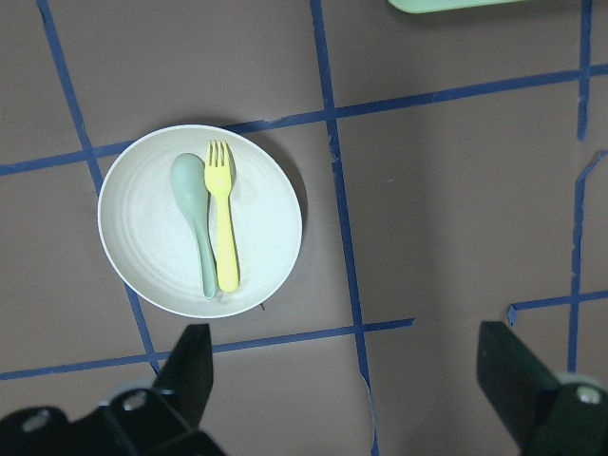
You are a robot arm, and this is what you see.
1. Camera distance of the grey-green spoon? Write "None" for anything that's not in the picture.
44 cm
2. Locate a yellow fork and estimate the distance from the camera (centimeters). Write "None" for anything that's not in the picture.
(225, 229), 45 cm
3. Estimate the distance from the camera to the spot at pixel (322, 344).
51 cm
